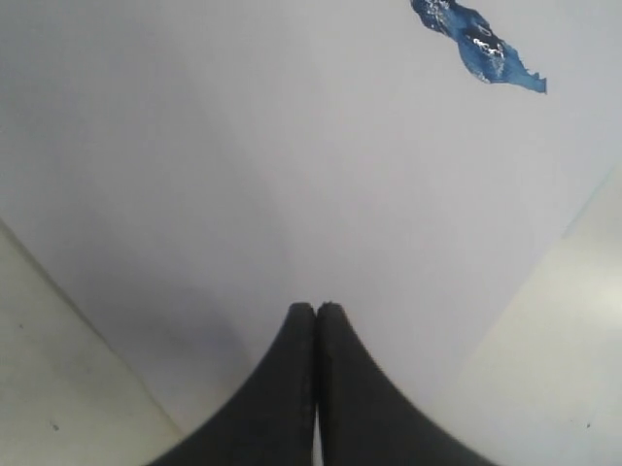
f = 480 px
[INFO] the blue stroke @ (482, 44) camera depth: 178 millimeters.
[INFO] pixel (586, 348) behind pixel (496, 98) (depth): 59 millimeters.
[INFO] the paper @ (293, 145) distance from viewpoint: 132 millimeters.
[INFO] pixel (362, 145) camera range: 147 millimeters.
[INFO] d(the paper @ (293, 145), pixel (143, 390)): 72 millimeters.
